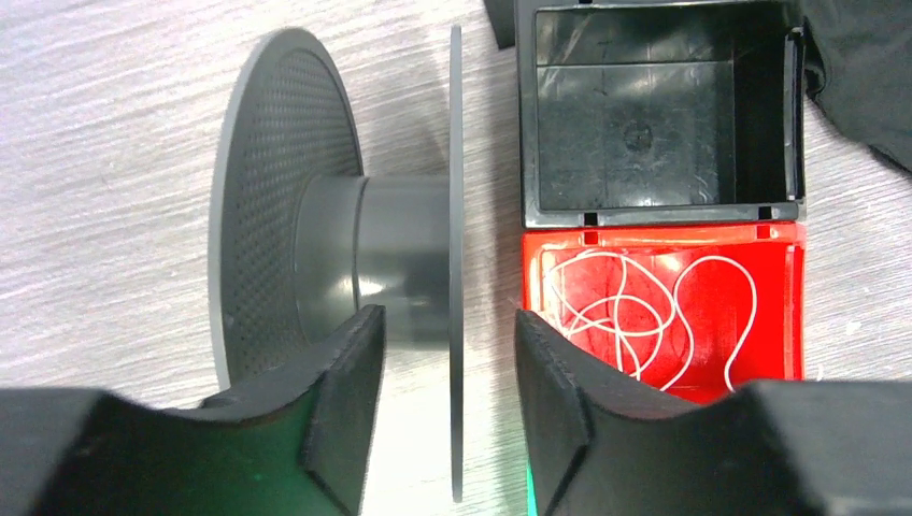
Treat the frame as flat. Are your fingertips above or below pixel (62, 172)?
Below.

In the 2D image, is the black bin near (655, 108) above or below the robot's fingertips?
Above.

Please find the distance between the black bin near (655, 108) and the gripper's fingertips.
Roughly 24.1 centimeters.

